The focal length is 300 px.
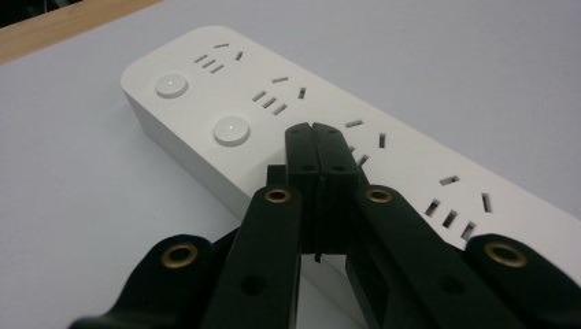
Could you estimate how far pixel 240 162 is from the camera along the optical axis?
0.116 metres

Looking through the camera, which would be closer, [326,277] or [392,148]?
[326,277]

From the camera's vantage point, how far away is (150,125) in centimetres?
14.7

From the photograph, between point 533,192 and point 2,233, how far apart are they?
0.248m

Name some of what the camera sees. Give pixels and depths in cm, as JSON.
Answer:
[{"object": "power strip", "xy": [413, 156], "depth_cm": 11.7}, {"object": "round button", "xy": [230, 130], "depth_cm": 12.3}]

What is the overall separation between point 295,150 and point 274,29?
164mm

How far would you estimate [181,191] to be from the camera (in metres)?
0.145

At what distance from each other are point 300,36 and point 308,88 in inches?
3.84

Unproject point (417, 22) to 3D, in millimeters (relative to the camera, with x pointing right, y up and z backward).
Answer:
(97, 109, -227)

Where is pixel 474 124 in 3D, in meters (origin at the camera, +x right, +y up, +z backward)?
(0.104, 0.023, -0.167)

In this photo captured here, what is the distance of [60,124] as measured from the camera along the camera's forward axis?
0.172m

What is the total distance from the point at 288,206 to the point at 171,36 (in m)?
0.202

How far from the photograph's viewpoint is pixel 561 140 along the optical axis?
0.160m

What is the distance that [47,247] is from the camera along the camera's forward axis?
0.426ft

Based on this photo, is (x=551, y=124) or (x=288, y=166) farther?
(x=551, y=124)

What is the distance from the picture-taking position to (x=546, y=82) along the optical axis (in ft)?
0.612

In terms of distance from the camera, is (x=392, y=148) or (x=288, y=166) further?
(x=392, y=148)

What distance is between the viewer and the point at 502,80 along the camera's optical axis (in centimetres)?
18.8
